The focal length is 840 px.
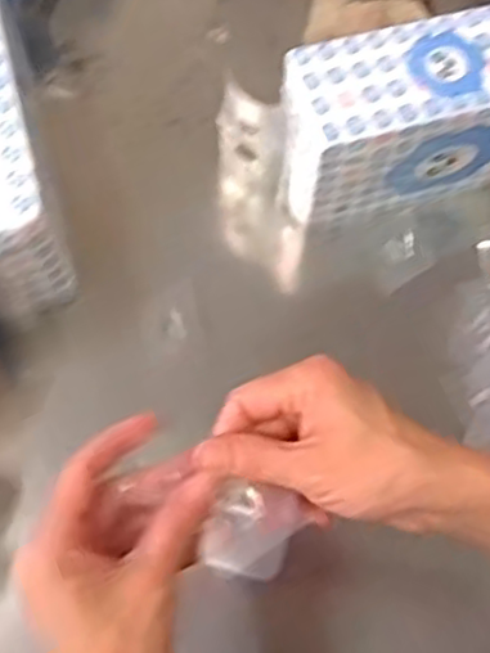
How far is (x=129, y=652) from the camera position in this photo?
0.389 meters

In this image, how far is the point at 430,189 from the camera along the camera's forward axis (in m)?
0.747

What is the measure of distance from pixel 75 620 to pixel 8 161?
1.069 ft

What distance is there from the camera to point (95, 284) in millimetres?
771

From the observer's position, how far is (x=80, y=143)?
0.780 meters

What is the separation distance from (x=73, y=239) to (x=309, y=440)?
1.356ft

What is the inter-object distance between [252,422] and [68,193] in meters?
0.401

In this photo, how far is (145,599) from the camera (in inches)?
15.73

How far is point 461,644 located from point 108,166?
0.493 metres

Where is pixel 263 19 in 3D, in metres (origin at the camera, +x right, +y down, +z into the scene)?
(0.018, -0.314, 0.822)

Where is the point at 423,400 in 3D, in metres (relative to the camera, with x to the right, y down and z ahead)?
(0.152, 0.060, 0.735)

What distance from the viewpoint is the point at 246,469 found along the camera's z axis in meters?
0.437

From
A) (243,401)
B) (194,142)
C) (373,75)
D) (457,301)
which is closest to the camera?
(243,401)

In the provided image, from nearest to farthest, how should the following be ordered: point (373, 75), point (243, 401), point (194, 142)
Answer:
point (243, 401) < point (373, 75) < point (194, 142)

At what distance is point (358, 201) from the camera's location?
72.0 cm

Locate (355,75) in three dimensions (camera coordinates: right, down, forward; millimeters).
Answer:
(85, -193, 621)

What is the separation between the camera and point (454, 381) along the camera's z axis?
0.716 metres

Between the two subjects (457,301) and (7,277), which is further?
(457,301)

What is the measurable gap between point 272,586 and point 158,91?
0.450 metres

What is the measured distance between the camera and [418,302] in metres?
0.718

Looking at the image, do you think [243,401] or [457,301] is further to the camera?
[457,301]

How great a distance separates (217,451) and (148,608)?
0.257 ft
